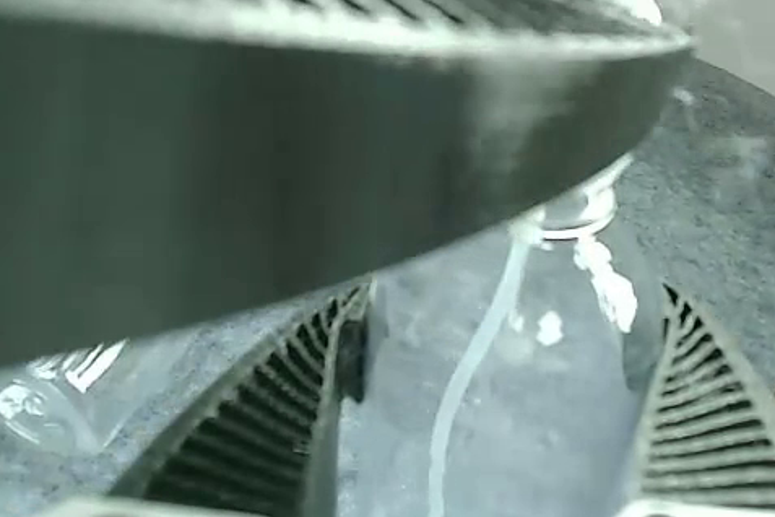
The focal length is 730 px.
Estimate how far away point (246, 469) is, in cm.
7.9
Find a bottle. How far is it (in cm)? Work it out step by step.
Location: (499, 408)
Opposite edges: (369, 351), (660, 351)
Span in the image = 660 - 369 = 291 px
Actual span ≈ 4.0 cm
Distance from the camera = focal length × actual span / span in the image = 730 × 4.0 / 291 = 10.0 cm
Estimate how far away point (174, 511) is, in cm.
7.0
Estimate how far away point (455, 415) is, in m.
0.100
